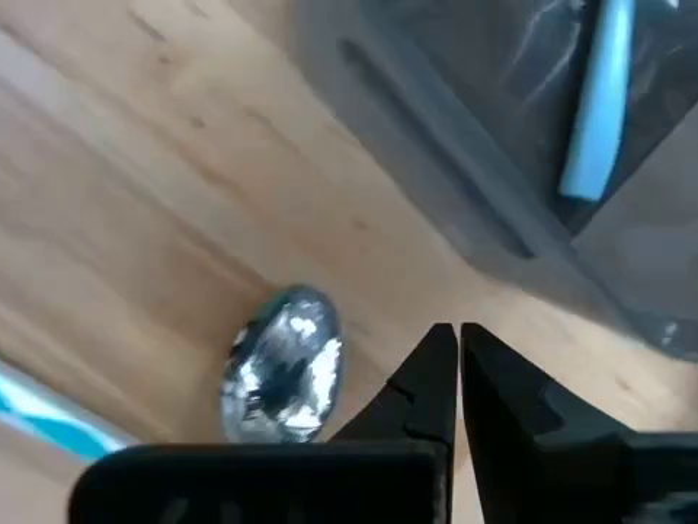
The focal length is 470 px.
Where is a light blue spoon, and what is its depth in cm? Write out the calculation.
Pixel: (595, 104)
Edge pixels: (581, 94), (626, 105)
Span in pixels = sqrt((626 - 581)^2 + (105 - 94)^2) = 46 px
Real span ≈ 1.6 cm
Depth = focal length * real span / span in pixels = 470 * 1.6 / 46 = 16.3 cm
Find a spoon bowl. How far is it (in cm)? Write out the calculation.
Pixel: (285, 364)
Edge pixels: (226, 363), (341, 363)
Span in pixels = 341 - 226 = 115 px
Real span ≈ 3.5 cm
Depth = focal length * real span / span in pixels = 470 * 3.5 / 115 = 14.3 cm
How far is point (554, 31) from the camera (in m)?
0.170
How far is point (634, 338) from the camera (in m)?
0.186
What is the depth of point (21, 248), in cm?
13.0
